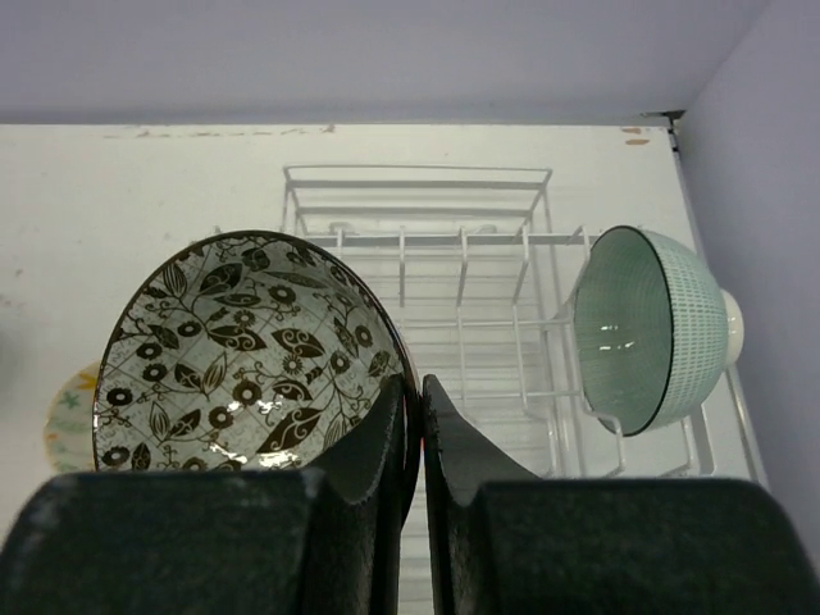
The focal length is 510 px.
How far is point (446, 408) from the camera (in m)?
0.12
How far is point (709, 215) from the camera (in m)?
0.65
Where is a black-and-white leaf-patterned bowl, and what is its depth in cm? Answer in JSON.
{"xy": [242, 347], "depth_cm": 19.1}
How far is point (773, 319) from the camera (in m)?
0.55
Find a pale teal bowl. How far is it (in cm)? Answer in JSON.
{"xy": [648, 327], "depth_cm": 28.5}
